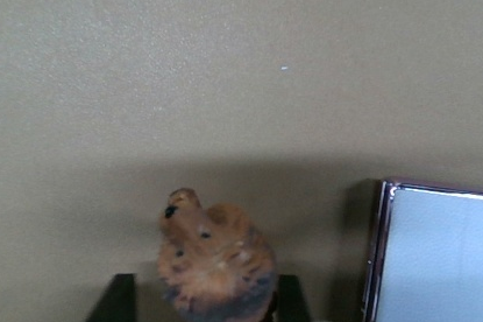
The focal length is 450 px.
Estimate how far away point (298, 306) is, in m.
0.14
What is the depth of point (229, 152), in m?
0.18
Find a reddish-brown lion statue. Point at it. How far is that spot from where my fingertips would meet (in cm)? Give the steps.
Where the fingertips would meet: pixel (205, 299), depth ≈ 16.4 cm
Reddish-brown lion statue: pixel (217, 281), depth ≈ 11.7 cm
Ahead = object depth - fingertip depth = 11.7 - 16.4 = -4.7 cm
Right of the fingertips ≈ 0.6 cm
Down from the fingertips ≈ -2.3 cm
Distance = sqrt(ahead^2 + right^2 + down^2) = sqrt((-4.7)^2 + 0.6^2 + (-2.3)^2) = 5.3 cm
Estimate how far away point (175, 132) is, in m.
0.18
